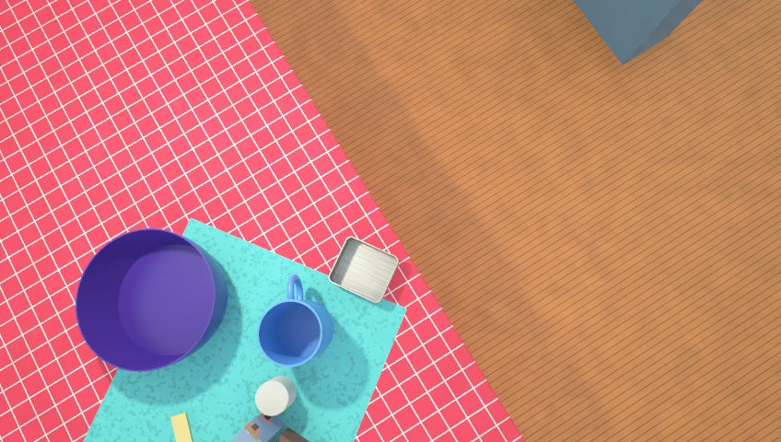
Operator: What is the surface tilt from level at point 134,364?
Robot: 85 deg
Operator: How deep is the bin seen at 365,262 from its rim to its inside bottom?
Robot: 3 cm
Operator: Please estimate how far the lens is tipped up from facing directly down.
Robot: 10 deg
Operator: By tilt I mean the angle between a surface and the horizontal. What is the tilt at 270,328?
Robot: 90 deg
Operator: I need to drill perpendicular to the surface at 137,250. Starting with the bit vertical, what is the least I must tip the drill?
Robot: 77 deg
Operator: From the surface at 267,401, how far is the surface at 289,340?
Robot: 10 cm
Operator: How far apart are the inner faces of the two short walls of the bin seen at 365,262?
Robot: 8 cm
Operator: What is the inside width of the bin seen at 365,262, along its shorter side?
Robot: 7 cm
